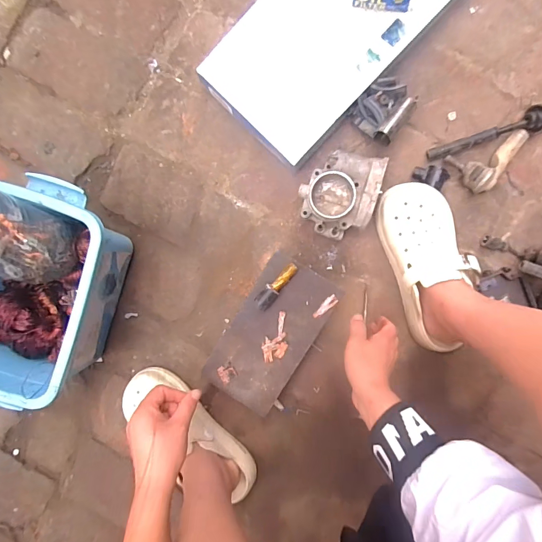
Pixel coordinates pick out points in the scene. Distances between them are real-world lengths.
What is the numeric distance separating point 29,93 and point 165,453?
1.977 feet

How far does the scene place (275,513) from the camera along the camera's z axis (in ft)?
2.04

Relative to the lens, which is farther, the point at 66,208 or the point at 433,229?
the point at 433,229

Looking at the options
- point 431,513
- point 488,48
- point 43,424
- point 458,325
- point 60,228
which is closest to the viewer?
point 431,513

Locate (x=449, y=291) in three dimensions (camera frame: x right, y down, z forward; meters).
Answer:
(0.230, 0.027, 0.483)

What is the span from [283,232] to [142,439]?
1.178ft

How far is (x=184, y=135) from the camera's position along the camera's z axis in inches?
24.16

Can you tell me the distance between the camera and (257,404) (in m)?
0.55

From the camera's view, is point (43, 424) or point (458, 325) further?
point (43, 424)

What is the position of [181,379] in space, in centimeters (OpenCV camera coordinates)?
(-15.0, 18.3, 63.0)

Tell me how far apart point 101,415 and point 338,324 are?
0.43 m

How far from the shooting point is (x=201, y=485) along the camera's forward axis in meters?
0.47

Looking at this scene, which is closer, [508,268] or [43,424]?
[508,268]

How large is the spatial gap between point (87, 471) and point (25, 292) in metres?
0.33

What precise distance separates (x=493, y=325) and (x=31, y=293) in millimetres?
609

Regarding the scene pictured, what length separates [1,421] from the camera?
637mm

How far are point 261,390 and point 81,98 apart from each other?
1.792ft

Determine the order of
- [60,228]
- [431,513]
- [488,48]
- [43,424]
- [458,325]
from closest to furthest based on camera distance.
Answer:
[431,513] < [458,325] < [60,228] < [488,48] < [43,424]

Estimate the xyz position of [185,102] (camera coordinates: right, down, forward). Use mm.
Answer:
(-135, -266, 610)

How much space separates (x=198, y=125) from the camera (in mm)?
611

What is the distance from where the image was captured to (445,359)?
596 mm

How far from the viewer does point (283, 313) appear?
0.55 m

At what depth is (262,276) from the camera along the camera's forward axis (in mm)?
553
